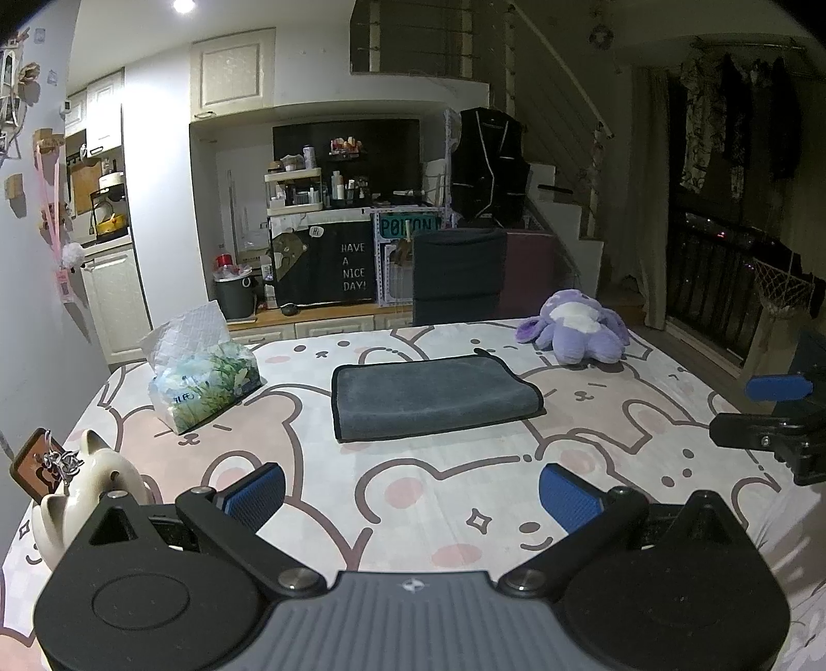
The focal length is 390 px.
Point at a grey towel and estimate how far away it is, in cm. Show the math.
Pixel: (433, 395)
Opposite edges: (331, 407), (530, 382)
Apparent span = √((530 - 331)² + (407 - 382)²) = 201 px
Real span ≈ 31.0 cm
Distance = focal length × real span / apparent span = 390 × 31.0 / 201 = 60.1 cm
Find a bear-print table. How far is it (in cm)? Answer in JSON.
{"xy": [413, 506], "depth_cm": 41.9}
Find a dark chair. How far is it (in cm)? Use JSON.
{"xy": [456, 276], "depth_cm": 145.1}
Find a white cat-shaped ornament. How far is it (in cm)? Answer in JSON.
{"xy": [88, 491], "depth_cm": 27.8}
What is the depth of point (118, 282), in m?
1.853
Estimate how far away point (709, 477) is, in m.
0.417
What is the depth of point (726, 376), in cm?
211.5
